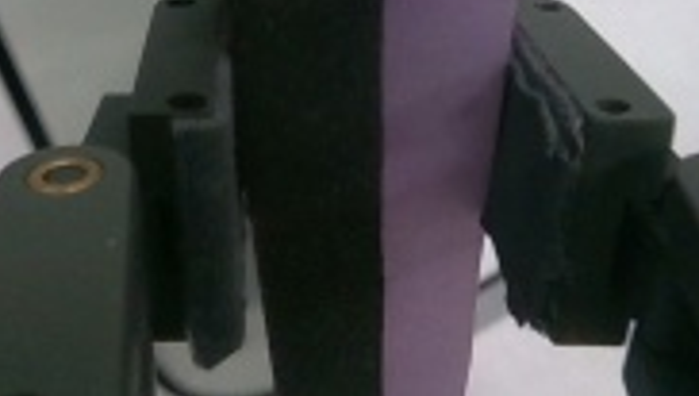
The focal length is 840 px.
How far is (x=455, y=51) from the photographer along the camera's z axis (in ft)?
0.31

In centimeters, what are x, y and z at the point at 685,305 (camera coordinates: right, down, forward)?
(3.0, 1.0, 7.9)

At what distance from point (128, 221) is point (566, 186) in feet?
0.14

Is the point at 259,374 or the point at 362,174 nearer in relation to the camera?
the point at 362,174

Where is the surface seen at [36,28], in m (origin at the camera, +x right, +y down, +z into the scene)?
(-0.049, -0.027, 0.127)

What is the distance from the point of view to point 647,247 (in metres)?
0.09

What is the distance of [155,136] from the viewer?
8.2 cm

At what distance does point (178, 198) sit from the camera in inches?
3.30

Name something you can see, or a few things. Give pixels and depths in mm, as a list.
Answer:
- eraser (362,109): 96 mm

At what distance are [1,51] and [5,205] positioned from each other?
6.3cm

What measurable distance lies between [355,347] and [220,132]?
53mm

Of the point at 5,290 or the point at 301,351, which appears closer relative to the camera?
the point at 5,290

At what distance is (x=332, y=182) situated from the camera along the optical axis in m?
0.10

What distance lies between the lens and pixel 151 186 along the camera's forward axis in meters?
0.08

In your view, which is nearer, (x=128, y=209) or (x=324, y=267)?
(x=128, y=209)

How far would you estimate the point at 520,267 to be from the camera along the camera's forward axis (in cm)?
10.0

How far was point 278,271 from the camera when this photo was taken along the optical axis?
110mm

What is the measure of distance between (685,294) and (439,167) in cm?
3.5
